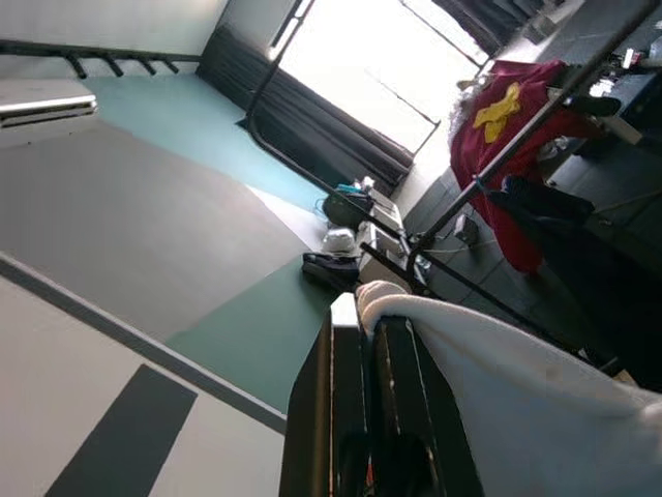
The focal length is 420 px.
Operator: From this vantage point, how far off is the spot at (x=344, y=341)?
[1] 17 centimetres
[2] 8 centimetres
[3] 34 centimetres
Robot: 2
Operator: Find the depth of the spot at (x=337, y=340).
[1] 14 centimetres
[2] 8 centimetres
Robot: 2
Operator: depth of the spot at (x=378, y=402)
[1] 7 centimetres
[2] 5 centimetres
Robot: 1
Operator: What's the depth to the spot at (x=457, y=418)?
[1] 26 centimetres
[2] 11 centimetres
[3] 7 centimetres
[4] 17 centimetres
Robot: 3
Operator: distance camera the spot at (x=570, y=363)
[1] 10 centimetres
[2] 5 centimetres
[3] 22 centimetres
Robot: 1
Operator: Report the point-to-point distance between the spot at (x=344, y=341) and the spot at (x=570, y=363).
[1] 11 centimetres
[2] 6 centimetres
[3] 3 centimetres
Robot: 2
